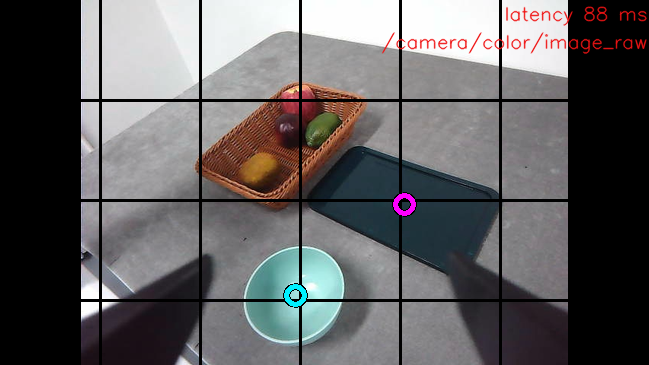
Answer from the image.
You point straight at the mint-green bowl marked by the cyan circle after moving 4.7 cm left and 23.2 cm down.
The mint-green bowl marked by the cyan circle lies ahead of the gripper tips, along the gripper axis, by 26.5 cm.
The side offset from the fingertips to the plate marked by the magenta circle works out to 11.4 cm right.
